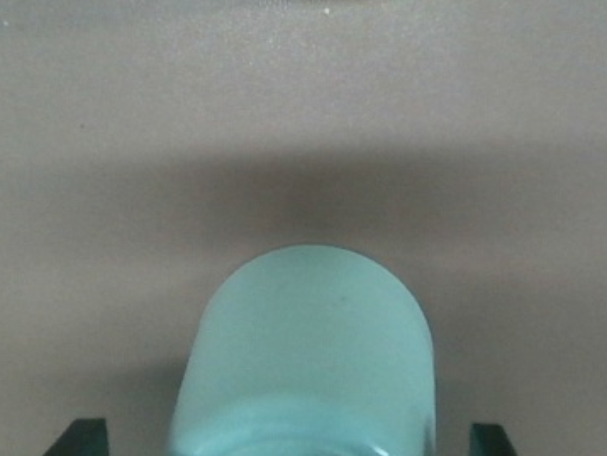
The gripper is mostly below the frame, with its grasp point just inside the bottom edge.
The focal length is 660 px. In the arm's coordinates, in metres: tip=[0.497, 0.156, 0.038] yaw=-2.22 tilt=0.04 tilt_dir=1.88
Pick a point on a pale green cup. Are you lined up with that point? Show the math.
Pale green cup: at (299, 446)
Going straight down, the gripper lands at: (295, 443)
Error right in the picture: about 0.004 m
Error up in the picture: about 0.022 m
Picture right, in the arm's axes = (cos(yaw), sin(yaw)) = (cos(-2.22), sin(-2.22)) = (-0.605, -0.797)
Picture up, in the arm's axes = (-sin(yaw), cos(yaw)) = (0.797, -0.605)
Move = error right * picture right + error up * picture up = 0.004 * (-0.605, -0.797) + 0.022 * (0.797, -0.605) = (0.015, -0.016) m
Target = tip + move = (0.497, 0.156) + (0.015, -0.016) = (0.512, 0.140) m
Distance to move = sqrt(0.015^2 + (-0.016)^2) = 0.022 m
Lined up (within 0.02 m)? 0.022 >= 0.02, so no
